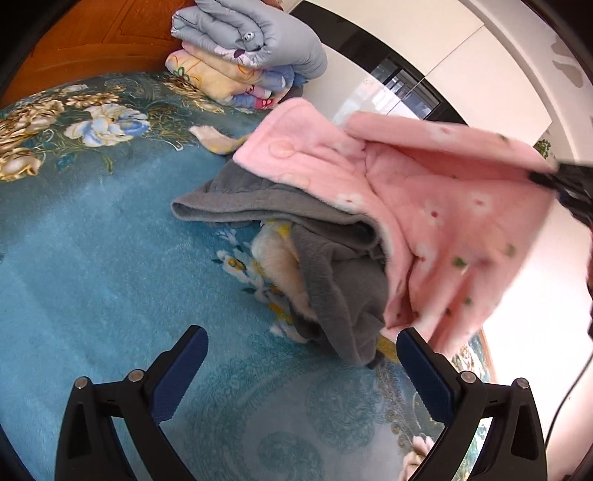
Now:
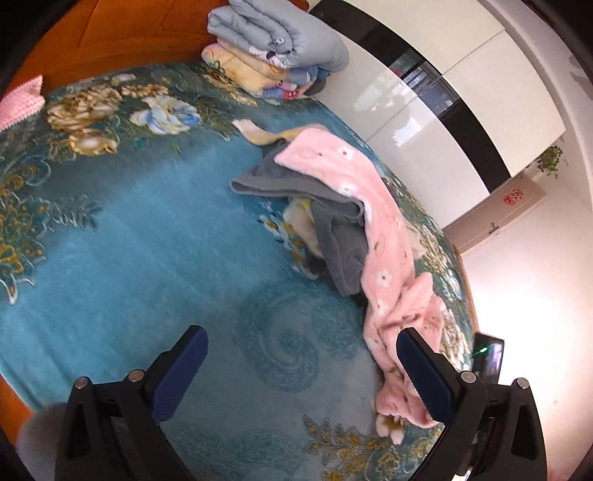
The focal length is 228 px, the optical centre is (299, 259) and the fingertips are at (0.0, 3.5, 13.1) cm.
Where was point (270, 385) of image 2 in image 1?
out of view
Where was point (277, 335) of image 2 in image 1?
[255, 446]
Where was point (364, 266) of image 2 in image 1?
[384, 324]
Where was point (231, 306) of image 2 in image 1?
[175, 413]
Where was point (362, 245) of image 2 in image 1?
[381, 293]
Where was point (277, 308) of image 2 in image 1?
[251, 404]
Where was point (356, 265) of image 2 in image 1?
[372, 324]
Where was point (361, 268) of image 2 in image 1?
[380, 327]
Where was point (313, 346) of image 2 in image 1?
[313, 446]
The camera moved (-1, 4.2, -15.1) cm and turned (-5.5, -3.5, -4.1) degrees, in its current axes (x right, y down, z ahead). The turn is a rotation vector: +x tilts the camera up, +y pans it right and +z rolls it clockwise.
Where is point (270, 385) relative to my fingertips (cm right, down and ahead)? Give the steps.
Match in image 1: out of view, so can't triangulate
Estimated depth ~ 27.1 cm
Right of the camera ~ -4.0 cm
Down from the camera ~ 16.9 cm
Offset = (right, down, depth) - fingertips = (-4.0, 16.9, 27.1) - (0.0, 3.5, 13.1) = (-4.0, 13.4, 14.0) cm
Is that point where the fingertips would close? no
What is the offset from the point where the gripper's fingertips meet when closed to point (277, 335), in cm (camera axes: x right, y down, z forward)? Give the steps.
Match in image 1: (255, 446)
Lens distortion: too large to triangulate
Estimated depth ~ 32.3 cm
Right of the camera ~ -3.2 cm
Down from the camera ~ 11.1 cm
Offset = (right, down, depth) - fingertips = (-3.2, 11.1, 32.3) - (0.0, 3.5, 13.1) = (-3.2, 7.6, 19.2) cm
Is that point where the fingertips would close? no
